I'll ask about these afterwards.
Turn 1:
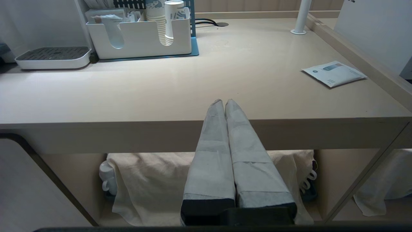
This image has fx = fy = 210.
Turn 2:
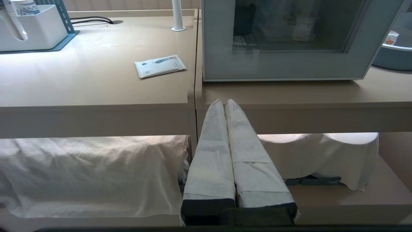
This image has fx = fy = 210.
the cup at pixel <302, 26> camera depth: 416mm
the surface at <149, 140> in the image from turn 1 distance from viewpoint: 444mm
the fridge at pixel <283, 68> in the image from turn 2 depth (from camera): 473mm
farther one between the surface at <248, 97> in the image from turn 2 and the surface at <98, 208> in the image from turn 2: the surface at <98, 208> in the image from turn 2
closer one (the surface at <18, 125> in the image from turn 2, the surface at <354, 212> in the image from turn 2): the surface at <18, 125> in the image from turn 2
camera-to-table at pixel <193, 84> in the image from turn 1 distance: 510mm
